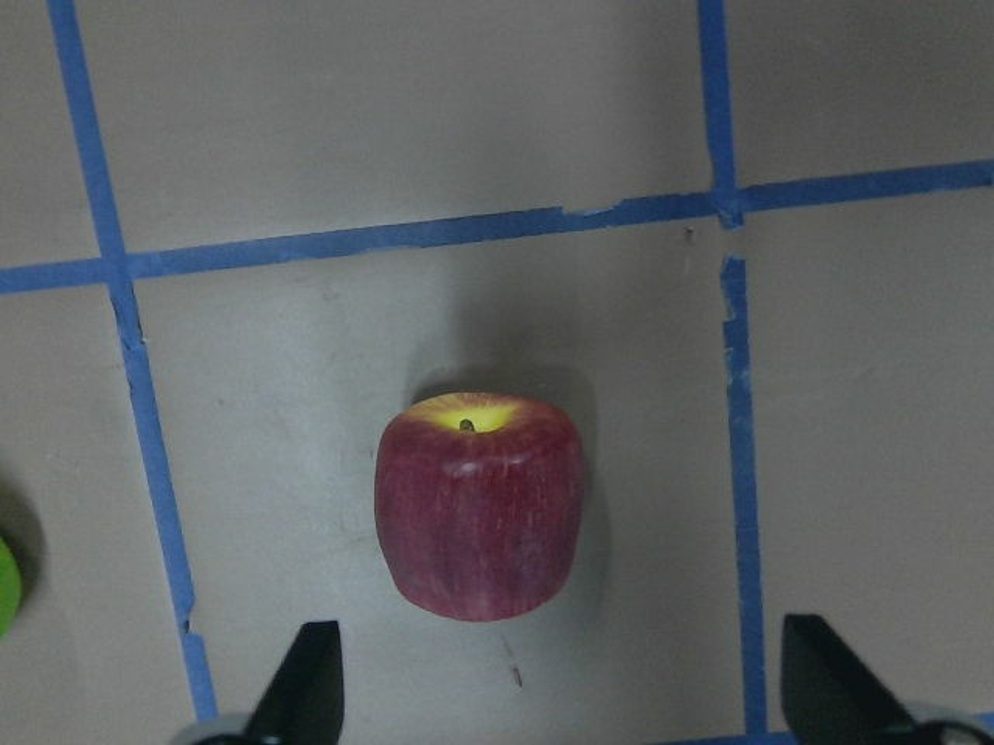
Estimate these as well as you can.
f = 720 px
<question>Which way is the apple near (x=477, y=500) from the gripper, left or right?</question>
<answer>left</answer>
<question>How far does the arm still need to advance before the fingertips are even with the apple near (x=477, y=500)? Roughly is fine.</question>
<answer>3 in</answer>
